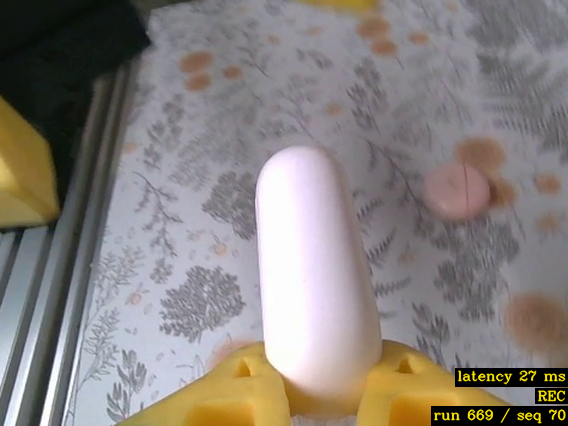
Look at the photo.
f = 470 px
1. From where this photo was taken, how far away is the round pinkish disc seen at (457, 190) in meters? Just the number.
0.33
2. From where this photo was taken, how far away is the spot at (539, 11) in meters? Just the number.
0.47
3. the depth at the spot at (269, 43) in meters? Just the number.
0.53
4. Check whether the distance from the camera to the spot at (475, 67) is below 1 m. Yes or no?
Yes.
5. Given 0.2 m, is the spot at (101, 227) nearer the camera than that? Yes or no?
No.
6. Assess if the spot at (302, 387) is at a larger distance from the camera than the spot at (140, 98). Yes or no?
No.
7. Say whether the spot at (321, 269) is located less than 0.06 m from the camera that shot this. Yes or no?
No.
